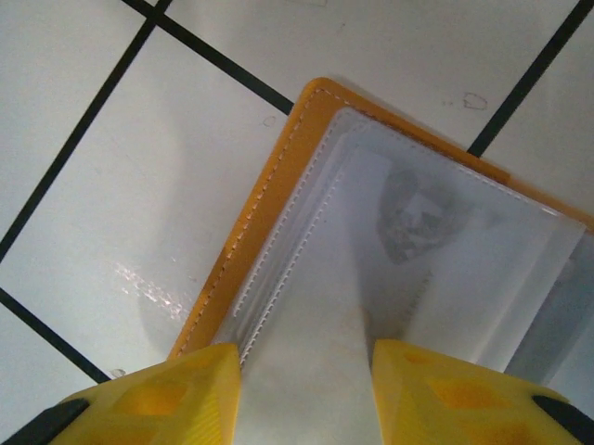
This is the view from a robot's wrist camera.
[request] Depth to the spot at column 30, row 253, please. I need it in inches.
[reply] Roughly 4.5 in.
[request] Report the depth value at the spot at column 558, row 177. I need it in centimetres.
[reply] 9.6 cm or so.
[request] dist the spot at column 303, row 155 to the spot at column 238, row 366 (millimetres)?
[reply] Approximately 58 mm.
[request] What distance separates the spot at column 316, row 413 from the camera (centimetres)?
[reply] About 9.6 cm.
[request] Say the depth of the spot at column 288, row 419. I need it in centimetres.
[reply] 9.6 cm or so.
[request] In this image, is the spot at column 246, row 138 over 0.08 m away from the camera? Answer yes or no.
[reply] Yes.
